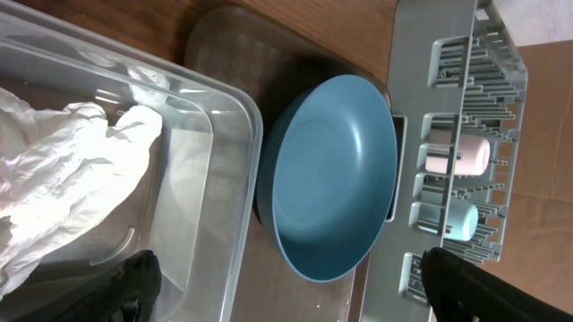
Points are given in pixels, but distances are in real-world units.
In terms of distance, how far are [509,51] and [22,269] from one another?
28.44 inches

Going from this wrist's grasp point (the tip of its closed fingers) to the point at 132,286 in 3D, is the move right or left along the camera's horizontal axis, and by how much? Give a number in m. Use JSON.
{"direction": "left", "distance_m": 0.042}

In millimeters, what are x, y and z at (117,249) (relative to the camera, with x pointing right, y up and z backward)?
(-115, -59, -194)

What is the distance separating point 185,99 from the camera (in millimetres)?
148

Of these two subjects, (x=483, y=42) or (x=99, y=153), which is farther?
(x=483, y=42)

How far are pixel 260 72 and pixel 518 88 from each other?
0.73m

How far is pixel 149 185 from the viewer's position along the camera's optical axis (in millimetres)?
202

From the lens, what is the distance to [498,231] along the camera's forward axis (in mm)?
718

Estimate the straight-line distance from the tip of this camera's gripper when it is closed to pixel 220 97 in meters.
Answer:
0.08

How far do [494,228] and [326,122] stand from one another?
628 mm

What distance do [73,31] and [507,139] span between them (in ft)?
2.79

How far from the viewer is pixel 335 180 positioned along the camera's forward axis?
0.35 m

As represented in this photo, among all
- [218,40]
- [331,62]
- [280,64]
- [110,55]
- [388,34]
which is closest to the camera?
[110,55]

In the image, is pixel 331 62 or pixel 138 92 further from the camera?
pixel 331 62

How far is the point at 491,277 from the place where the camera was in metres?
0.07

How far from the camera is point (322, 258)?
1.005 ft

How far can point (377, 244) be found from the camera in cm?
42.1

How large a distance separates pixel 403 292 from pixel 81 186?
0.40 metres

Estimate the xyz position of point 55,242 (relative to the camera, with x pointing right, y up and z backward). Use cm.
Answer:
(-12.9, -4.5, -15.9)

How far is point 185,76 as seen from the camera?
0.12 m

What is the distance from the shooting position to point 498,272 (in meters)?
0.82

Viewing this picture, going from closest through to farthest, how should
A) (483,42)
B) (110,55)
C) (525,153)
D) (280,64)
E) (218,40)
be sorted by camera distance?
(110,55)
(218,40)
(280,64)
(483,42)
(525,153)

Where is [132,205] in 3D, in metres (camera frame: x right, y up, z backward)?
(-0.106, -0.030, -0.197)

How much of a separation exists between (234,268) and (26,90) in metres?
0.14

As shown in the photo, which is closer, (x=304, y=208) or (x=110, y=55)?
(x=110, y=55)

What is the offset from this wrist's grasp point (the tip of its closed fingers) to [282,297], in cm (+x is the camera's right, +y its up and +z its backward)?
(-0.5, -11.4, -22.1)

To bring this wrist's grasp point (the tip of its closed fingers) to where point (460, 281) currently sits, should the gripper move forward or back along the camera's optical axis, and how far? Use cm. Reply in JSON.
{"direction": "back", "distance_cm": 2.0}
